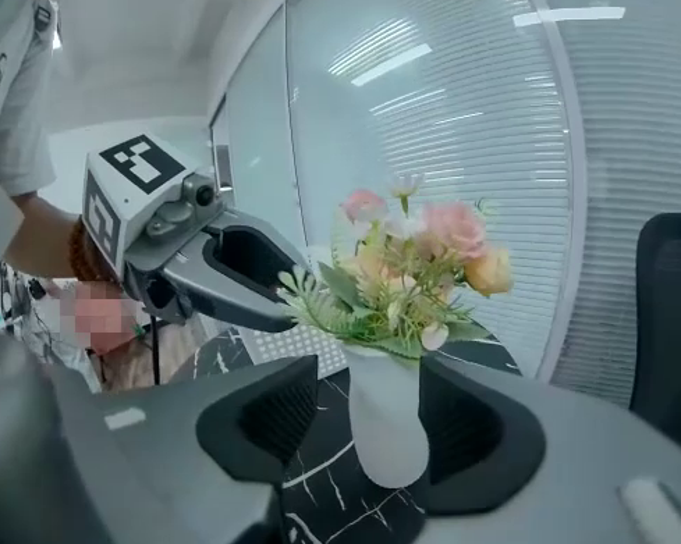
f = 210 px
Measured from the camera, the spot at <229, 362> is 54.1 centimetres away.
The actual distance between the spot at <482, 99> and the spot at <458, 188> is close to 25.5 centimetres.
Measured from the camera, the spot at <263, 74> is 104.7 centimetres away.
Seen from the camera, of the spot at <433, 148> and the spot at <366, 128> the further one is the spot at <366, 128>.
Comparing the spot at <237, 150> and the spot at <482, 99>, the more distant object is the spot at <237, 150>.
The direct distance between the spot at <229, 362> and the spot at <366, 128> works out to 87.5 centimetres.
The camera depth at the spot at <458, 188> is 50.2 centimetres.
